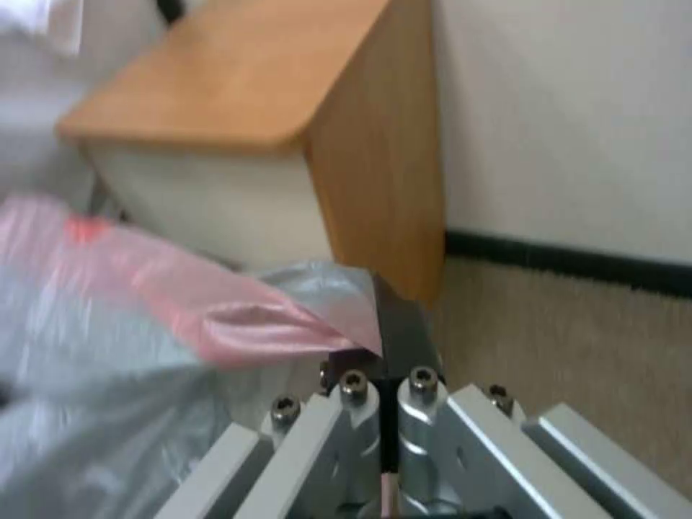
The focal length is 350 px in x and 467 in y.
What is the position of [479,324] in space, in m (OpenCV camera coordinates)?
(0.252, 0.089, 0.664)

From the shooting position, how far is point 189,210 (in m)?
0.44

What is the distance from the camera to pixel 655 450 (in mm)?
495

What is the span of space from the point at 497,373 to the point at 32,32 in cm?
80.2

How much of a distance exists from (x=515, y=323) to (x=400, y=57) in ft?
1.39

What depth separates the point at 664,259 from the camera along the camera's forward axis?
1.940 ft

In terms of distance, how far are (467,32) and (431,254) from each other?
286 mm

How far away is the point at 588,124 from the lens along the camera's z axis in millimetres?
518

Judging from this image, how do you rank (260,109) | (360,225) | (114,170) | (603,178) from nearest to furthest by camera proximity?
(260,109) < (360,225) < (114,170) < (603,178)

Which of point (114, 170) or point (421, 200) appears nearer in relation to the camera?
point (114, 170)

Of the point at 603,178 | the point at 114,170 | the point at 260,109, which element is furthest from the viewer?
the point at 603,178

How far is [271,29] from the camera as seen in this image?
1.430 feet

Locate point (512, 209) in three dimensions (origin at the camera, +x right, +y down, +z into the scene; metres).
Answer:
(0.314, -0.073, 0.661)

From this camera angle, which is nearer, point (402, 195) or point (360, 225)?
point (360, 225)

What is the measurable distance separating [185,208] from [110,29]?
326mm

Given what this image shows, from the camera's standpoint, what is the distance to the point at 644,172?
1.720ft

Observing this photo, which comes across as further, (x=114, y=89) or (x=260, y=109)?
(x=114, y=89)

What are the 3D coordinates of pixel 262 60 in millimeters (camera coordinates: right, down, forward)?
(-91, -164, 383)

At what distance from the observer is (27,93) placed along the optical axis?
0.48m

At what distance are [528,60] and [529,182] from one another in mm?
169

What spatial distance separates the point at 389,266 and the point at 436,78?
0.868 feet

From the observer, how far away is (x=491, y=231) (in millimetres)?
714

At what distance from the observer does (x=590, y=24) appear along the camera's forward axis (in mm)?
447
